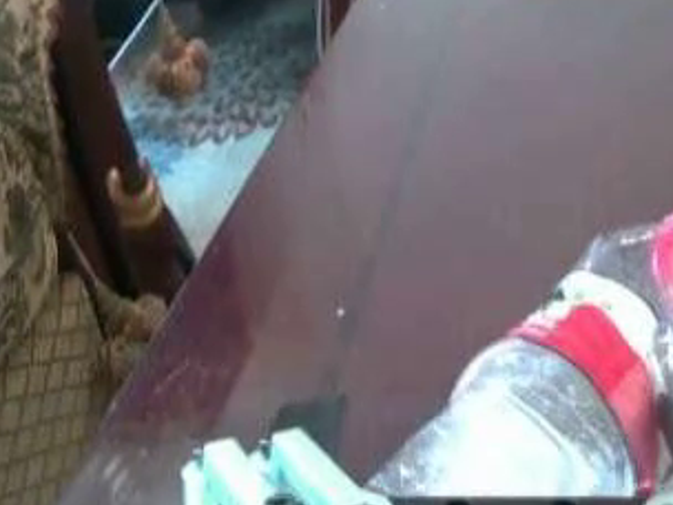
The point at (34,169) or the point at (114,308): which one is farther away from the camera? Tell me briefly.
The point at (114,308) sits farther back.
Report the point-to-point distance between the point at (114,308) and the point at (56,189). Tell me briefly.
They're about 16.0cm apart.
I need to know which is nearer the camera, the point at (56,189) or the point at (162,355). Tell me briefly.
That's the point at (162,355).
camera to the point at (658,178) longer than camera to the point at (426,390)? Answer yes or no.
Yes.
